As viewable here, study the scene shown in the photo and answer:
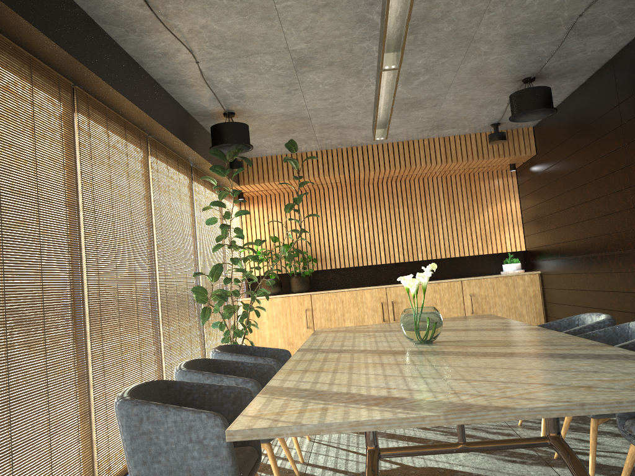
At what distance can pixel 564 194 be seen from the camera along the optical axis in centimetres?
748

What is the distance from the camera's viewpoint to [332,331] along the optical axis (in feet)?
17.4

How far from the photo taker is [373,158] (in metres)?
8.83

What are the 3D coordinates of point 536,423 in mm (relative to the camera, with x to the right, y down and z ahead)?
(1926, 1636, 4845)

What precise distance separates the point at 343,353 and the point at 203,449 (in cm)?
126

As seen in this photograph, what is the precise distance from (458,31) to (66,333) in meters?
4.00

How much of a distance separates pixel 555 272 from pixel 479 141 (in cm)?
228

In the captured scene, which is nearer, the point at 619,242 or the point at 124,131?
the point at 124,131

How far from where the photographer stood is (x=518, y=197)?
31.2 feet

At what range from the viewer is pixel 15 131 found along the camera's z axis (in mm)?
3378

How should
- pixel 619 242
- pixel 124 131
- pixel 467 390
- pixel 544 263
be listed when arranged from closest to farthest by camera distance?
pixel 467 390
pixel 124 131
pixel 619 242
pixel 544 263

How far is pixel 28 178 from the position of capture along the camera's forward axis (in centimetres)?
346

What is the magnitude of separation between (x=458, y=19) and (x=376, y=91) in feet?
3.05

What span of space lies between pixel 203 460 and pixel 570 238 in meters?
6.31

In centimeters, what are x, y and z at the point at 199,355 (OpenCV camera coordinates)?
(-142, 142, 665)

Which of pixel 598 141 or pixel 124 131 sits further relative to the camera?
pixel 598 141

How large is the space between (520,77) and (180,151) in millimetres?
3949

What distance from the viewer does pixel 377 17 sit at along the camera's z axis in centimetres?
438

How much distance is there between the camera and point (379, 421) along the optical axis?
1860mm

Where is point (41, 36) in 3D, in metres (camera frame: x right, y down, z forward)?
(-1.70, -1.24, 3.38)

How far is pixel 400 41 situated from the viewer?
3.50 meters

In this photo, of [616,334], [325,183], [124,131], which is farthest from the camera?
[325,183]

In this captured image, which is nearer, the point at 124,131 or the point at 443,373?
the point at 443,373
